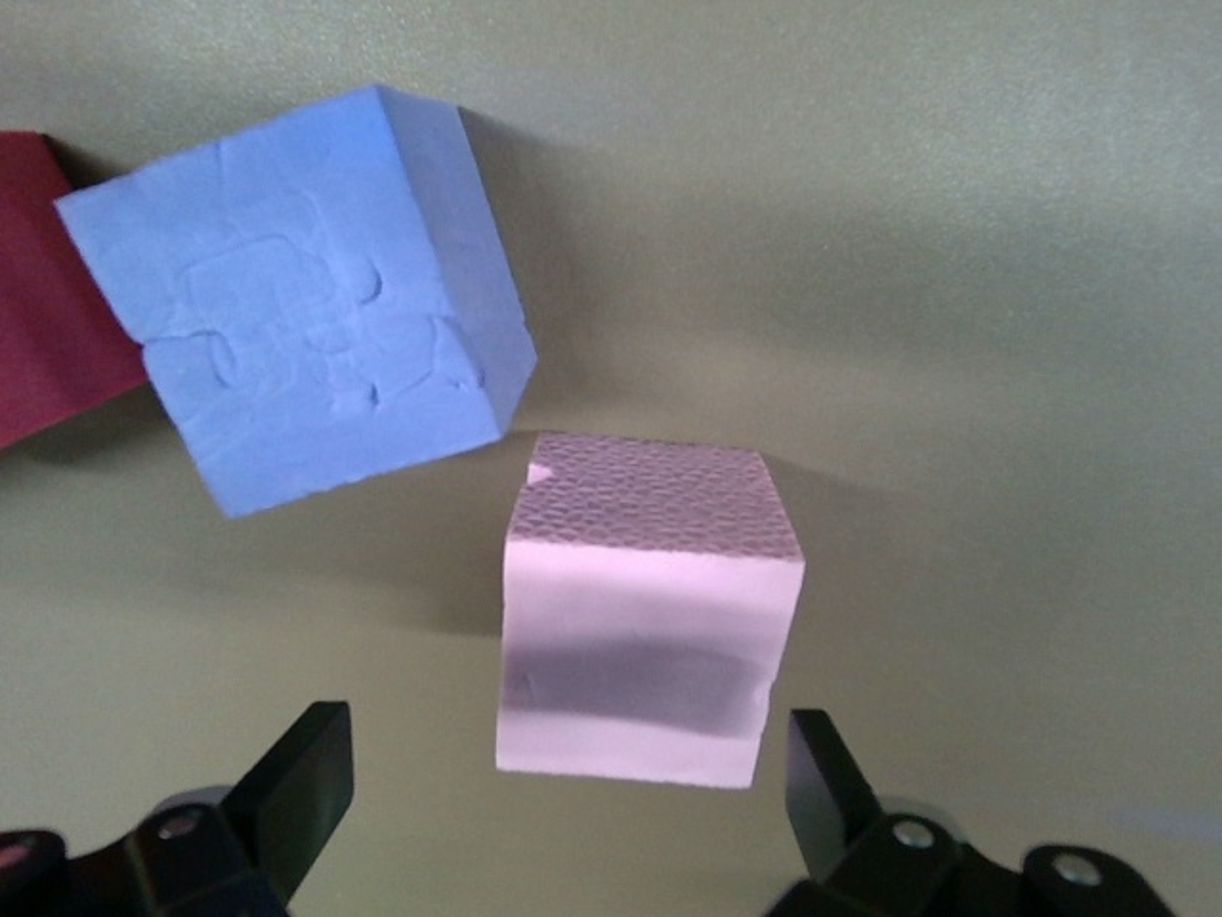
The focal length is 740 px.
what is distance of the pink block to the camera
Somewhere near 0.151 meters.
The pink block less wide than 0.03 meters? (yes/no)
No
